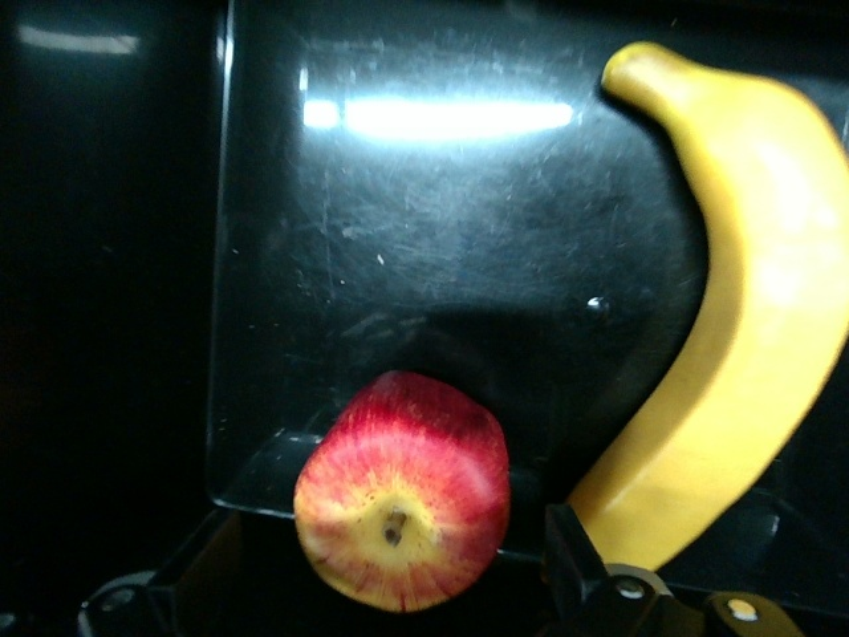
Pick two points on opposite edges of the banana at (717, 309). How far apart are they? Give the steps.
True span ≈ 14.6 cm
Opposite edges: (699, 535), (736, 73)
Apparent span = √((736 - 699)² + (535 - 73)²) = 463 px
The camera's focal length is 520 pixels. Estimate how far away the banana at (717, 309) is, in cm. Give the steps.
Depth = focal length · true span / apparent span = 520 · 14.6 / 463 = 16.4 cm
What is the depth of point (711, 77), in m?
0.157
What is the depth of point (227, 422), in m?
0.216
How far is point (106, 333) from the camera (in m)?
0.155
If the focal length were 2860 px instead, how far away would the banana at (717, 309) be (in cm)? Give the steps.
Depth = focal length · true span / apparent span = 2860 · 14.6 / 463 = 90.2 cm
